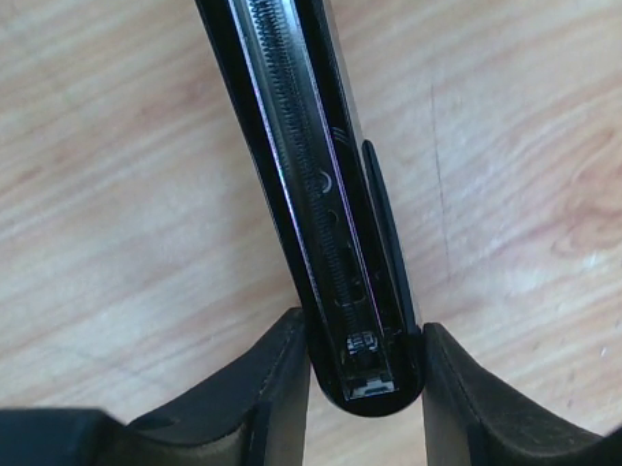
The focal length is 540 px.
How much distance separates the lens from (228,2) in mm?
105

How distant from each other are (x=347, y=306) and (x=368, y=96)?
54mm

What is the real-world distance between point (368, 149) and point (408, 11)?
1.42 inches

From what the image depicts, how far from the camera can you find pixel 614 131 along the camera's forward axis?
14.1 cm

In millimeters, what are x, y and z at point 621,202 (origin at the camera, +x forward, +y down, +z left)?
(147, -9, -90)

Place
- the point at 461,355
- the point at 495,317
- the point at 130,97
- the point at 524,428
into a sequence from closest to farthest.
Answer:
the point at 524,428 → the point at 461,355 → the point at 130,97 → the point at 495,317

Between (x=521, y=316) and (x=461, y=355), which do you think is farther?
(x=521, y=316)

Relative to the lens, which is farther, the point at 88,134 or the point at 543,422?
the point at 88,134

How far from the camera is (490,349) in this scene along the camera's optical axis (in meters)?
0.158

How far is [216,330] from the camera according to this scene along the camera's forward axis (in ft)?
0.500

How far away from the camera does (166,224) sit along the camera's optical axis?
0.144 meters

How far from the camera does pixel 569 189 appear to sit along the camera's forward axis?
0.145 m

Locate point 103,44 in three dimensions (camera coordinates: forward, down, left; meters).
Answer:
(0.131, -0.044, 0.048)

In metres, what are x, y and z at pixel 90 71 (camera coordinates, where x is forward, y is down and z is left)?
(0.133, -0.038, 0.051)

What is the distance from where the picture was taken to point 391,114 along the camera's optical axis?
0.138 metres

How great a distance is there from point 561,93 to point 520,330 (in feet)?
0.229

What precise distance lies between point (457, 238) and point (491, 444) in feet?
0.296

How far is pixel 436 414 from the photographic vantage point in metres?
0.110

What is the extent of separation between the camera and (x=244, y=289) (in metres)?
0.150

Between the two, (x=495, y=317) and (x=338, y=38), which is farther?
(x=495, y=317)

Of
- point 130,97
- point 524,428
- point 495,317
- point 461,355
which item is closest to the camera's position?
point 524,428

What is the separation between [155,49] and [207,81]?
0.53 inches
